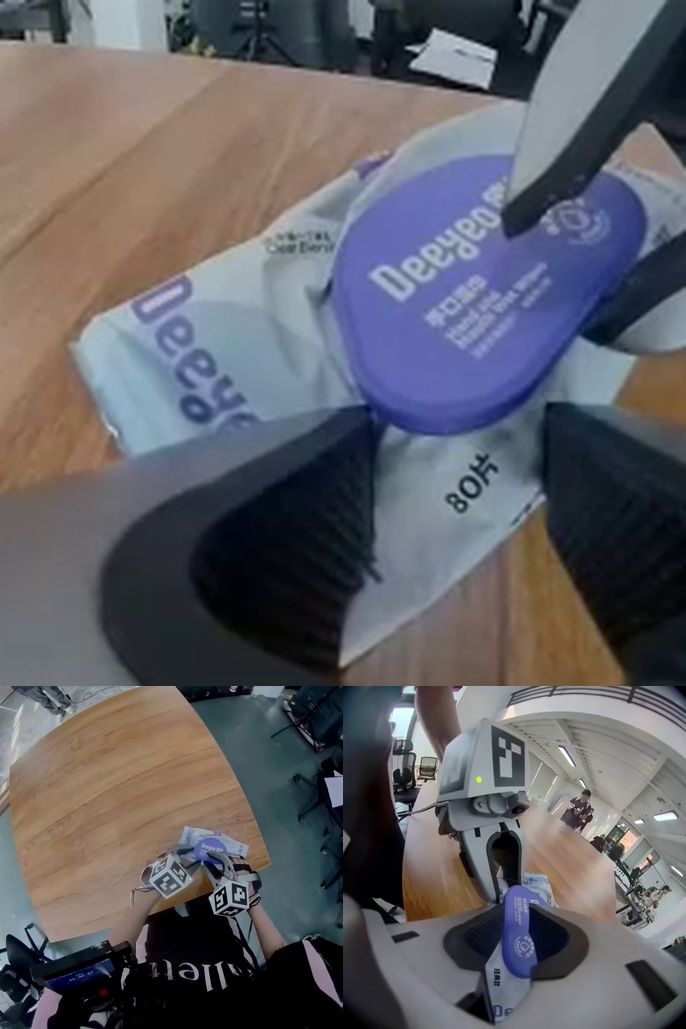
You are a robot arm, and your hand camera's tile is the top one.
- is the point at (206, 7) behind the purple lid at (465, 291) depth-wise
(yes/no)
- Yes.
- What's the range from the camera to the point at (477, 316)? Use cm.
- 11.6 centimeters.
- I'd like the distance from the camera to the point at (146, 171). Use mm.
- 216 millimeters.
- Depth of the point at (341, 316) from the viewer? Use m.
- 0.123 meters.
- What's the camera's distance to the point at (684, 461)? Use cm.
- 7.1 centimeters.
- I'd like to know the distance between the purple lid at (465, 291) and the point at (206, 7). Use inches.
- 83.4 inches.
